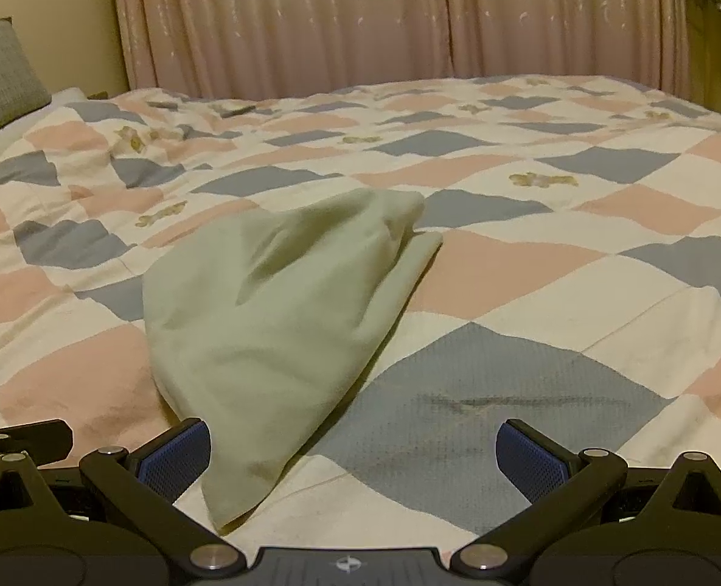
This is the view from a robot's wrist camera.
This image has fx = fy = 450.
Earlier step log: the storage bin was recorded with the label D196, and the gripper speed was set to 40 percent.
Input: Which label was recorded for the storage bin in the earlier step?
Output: The label recorded for the storage bin was D196.
Input: is the spot at pixel 473,109 closer than 40 centimetres to the camera
Output: No.
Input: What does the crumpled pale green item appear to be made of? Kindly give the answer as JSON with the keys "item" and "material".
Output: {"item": "crumpled pale green item", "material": "fabric"}
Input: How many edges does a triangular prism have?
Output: Nine edges.
Input: is the quilt at 567,381 closer than 9.8 centimetres to the camera
Output: No.
Input: The spot at pixel 650,163 — depth?
Output: About 52.0 centimetres.
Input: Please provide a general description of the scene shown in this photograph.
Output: The photograph shows a bed covered with a diamond-patterned spread in cream, grey and peach tones, with a crumpled pale green cloth lying on it. Pinkish curtains hang in the background. The two open jaws of a dark gripper are visible at the bottom of the view.
Input: How much extra distance from the camera does the spot at pixel 386,108 have compared with the spot at pixel 293,268?
Output: About 67.8 centimetres.
